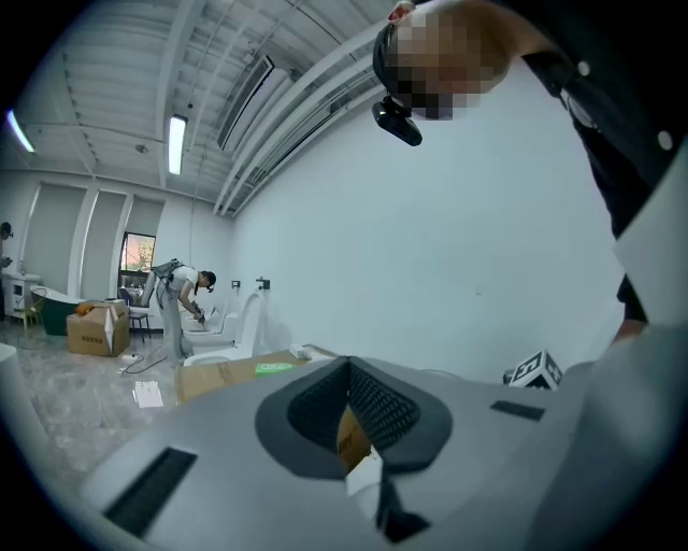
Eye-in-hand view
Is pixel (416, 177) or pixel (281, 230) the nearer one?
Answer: Pixel (416, 177).
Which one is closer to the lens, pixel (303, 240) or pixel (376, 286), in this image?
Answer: Pixel (376, 286).
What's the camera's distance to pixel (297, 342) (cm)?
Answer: 115.9 centimeters.
